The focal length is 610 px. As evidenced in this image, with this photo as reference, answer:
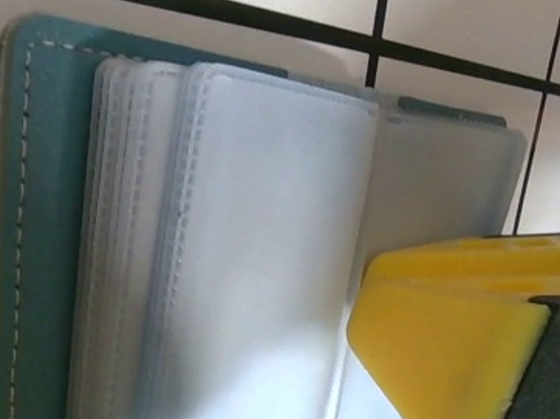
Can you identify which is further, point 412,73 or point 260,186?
point 412,73

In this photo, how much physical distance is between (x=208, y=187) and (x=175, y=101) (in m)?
0.014

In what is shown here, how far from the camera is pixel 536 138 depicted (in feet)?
0.732

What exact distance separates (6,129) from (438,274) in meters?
0.105

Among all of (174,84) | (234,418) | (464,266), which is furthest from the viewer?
(464,266)

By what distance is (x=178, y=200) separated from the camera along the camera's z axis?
0.288ft

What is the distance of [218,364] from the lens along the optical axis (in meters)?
0.102

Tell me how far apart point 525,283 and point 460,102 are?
73 mm

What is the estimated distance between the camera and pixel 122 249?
0.087 metres

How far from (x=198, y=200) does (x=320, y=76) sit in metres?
0.056

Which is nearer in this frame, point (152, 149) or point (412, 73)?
point (152, 149)

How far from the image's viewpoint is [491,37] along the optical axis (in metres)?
0.185

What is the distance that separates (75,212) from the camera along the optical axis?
8.9cm

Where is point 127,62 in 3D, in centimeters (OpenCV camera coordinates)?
(-2.1, -2.1, 8.5)

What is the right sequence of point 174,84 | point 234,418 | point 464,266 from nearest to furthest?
point 174,84 → point 234,418 → point 464,266

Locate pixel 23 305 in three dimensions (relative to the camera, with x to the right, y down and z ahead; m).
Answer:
(-0.038, 0.014, 0.086)

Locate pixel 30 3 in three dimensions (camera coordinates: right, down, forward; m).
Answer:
(-0.035, -0.029, 0.085)

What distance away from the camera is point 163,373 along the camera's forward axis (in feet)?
0.304

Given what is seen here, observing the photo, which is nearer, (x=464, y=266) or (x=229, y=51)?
(x=229, y=51)

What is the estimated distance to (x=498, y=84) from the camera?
0.638ft

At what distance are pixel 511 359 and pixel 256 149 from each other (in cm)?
5.4

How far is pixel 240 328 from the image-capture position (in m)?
0.104

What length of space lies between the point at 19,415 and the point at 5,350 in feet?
0.038
